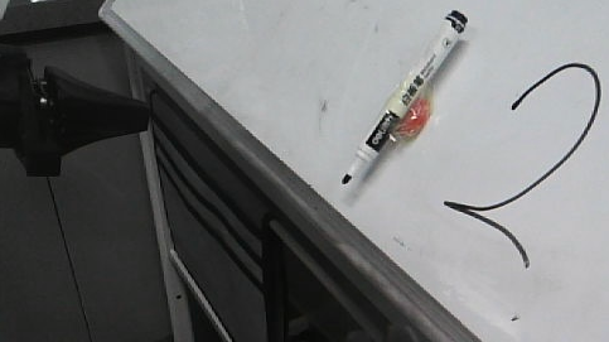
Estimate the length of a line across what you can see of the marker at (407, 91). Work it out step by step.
Real size ≈ 13.8 cm
Edge pixels: (343, 183), (462, 14)
Size in the image = sqrt((462 - 343)^2 + (183 - 14)^2) = 207 px
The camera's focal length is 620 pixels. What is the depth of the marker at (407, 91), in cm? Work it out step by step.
Distance = focal length * real size / size in the image = 620 * 13.8 / 207 = 41.3 cm
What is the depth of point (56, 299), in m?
1.182
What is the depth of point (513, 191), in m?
0.359
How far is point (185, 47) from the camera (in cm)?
68.6
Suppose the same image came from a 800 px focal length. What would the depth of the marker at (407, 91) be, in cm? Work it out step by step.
Distance = focal length * real size / size in the image = 800 * 13.8 / 207 = 53.3 cm
